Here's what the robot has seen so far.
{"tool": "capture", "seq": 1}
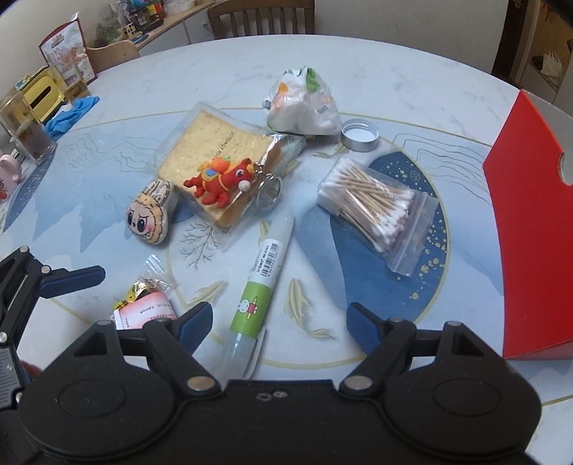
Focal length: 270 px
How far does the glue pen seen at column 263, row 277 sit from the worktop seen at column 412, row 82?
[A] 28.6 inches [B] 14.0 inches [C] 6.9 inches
B
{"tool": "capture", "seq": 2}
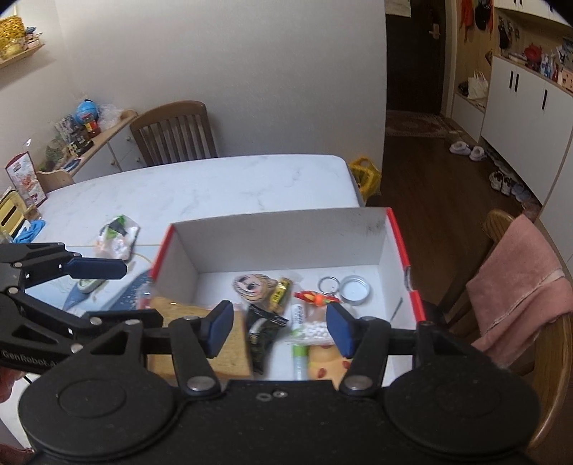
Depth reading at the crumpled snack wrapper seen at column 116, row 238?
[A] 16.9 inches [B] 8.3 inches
A
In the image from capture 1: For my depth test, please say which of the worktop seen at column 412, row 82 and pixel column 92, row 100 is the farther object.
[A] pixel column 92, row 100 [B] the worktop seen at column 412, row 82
A
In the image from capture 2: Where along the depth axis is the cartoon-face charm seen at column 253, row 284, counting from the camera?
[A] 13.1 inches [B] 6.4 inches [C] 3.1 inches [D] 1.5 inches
A
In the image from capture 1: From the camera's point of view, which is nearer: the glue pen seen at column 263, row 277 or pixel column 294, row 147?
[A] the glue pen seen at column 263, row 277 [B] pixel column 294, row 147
A
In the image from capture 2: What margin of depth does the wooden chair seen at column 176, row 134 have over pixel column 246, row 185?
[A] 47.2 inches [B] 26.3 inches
B
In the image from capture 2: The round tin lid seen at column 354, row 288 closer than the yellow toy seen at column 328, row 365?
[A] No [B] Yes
A
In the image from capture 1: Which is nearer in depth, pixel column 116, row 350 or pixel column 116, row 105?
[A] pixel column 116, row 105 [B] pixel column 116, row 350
B
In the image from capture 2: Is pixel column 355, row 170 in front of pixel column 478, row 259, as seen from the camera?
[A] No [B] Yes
A
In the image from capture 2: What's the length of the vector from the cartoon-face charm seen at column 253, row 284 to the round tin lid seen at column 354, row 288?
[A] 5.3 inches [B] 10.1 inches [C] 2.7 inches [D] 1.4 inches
A
